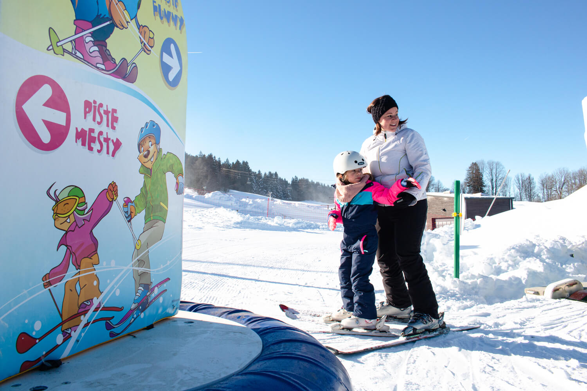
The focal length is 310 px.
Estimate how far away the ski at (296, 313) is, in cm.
282.2
